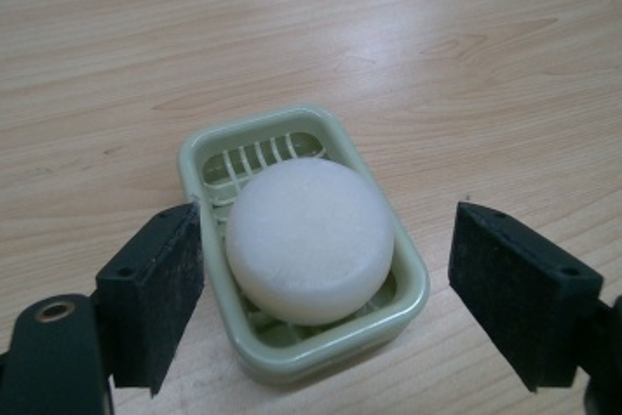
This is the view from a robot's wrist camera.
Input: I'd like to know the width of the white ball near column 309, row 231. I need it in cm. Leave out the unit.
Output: 6
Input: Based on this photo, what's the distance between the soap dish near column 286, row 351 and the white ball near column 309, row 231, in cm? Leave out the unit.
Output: 4
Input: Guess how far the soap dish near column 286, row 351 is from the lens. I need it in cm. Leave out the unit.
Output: 14
